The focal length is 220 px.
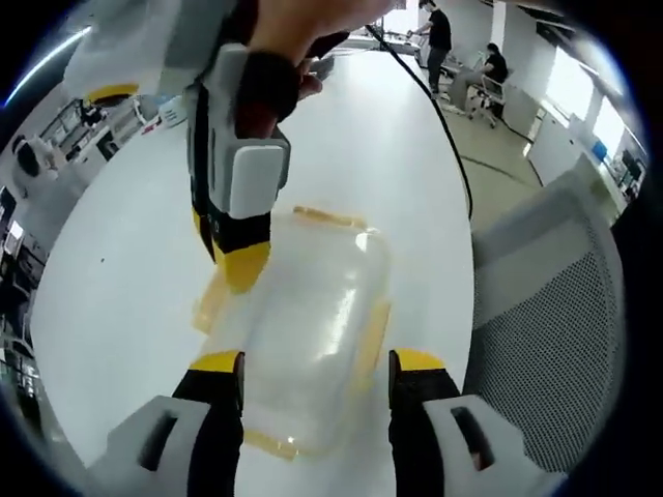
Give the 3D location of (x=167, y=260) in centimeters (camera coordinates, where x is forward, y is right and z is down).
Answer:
(25.8, -23.3, 1.3)

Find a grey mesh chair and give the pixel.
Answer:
[550,311]

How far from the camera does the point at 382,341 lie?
195 mm

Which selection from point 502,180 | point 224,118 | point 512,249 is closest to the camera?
point 224,118

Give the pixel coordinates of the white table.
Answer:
(114, 270)

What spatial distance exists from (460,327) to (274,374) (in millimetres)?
196

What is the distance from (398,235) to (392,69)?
3.085 feet

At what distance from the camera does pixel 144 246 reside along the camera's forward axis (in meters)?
0.276

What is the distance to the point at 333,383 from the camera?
0.177 meters

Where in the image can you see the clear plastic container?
(310,331)

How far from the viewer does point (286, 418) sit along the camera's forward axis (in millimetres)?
160

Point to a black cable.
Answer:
(448, 132)

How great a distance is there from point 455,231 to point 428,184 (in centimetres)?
8.9

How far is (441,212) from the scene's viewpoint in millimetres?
272

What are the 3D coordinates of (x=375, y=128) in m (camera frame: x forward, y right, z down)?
(0.388, 0.097, -0.247)

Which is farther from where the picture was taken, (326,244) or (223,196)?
(326,244)

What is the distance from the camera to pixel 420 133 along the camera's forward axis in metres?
0.382

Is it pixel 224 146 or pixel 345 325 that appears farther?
pixel 345 325

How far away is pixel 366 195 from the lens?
29.2cm

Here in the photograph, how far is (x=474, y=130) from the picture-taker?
6.210 ft

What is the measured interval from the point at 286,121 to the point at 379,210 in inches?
12.72
